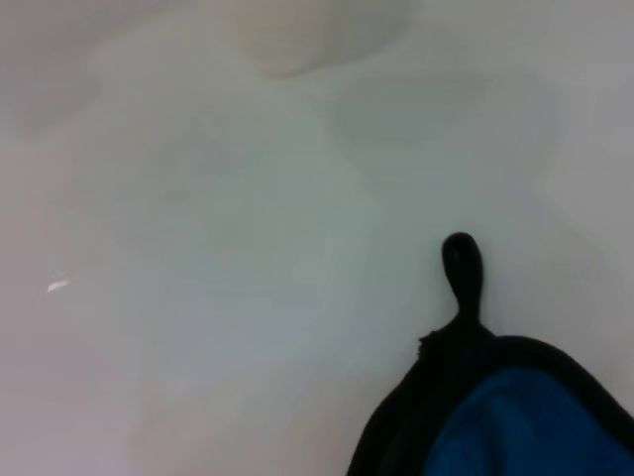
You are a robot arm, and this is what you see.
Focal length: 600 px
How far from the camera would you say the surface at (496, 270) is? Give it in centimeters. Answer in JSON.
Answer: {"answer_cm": 23.5}
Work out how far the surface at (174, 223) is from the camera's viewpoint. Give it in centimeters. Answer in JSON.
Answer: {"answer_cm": 25.5}
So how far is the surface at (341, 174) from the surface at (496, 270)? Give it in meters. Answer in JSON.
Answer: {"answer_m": 0.076}
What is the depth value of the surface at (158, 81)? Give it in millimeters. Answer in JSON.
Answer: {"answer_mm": 274}
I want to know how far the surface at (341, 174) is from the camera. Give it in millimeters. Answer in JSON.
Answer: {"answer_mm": 258}
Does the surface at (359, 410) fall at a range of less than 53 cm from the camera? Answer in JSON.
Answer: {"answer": true}
